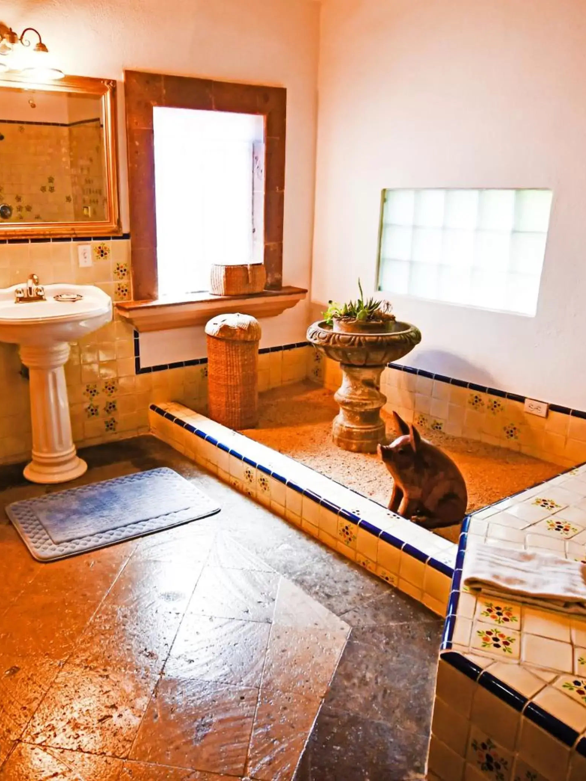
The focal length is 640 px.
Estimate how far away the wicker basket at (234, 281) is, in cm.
413.3
